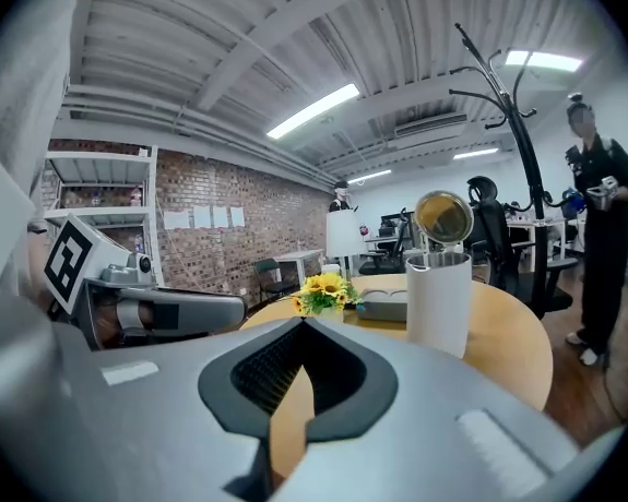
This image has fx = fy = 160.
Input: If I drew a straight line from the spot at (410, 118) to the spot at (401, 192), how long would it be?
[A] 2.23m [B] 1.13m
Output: [A]
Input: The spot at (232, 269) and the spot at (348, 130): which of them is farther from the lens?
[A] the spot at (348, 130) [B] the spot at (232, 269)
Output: [A]
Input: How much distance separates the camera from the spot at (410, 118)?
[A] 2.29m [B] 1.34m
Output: [A]
